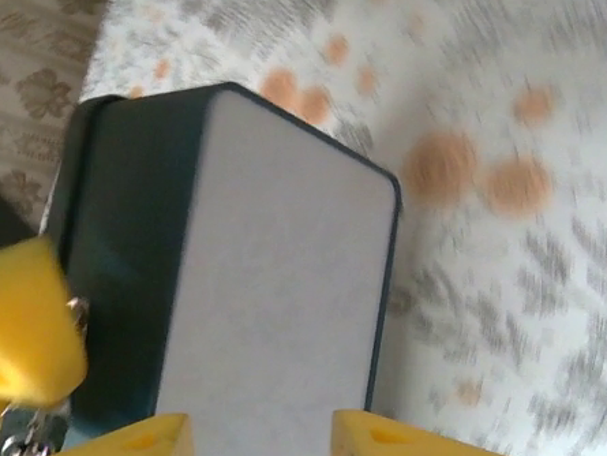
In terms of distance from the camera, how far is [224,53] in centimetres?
43.4

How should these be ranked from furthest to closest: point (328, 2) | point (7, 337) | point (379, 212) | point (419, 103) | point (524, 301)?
point (328, 2), point (419, 103), point (524, 301), point (379, 212), point (7, 337)

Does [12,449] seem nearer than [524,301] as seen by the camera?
Yes

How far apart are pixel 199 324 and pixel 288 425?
0.193 feet

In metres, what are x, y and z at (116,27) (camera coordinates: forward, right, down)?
(0.592, -0.214, -0.229)

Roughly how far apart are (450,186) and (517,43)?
75 millimetres

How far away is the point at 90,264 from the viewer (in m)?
0.162

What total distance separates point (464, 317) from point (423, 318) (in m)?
0.022

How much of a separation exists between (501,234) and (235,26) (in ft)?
0.925

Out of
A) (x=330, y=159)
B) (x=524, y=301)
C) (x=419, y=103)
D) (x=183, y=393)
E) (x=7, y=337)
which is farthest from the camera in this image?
(x=419, y=103)

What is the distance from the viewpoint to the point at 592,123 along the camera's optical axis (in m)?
0.237

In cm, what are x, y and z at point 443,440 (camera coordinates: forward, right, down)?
(7.9, 2.0, 3.1)

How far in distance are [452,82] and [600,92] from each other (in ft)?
0.234

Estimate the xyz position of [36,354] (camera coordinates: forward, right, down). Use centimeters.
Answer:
(11.4, -6.0, 2.8)

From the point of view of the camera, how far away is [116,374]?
14.8 cm

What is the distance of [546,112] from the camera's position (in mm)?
251

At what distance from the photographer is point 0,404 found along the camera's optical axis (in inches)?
5.46

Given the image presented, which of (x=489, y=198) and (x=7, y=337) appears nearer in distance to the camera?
(x=7, y=337)

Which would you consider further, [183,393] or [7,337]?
[183,393]

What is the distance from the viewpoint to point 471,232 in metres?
0.265

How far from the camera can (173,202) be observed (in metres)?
0.148

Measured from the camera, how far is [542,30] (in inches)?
10.17

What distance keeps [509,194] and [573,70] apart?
6.0 centimetres
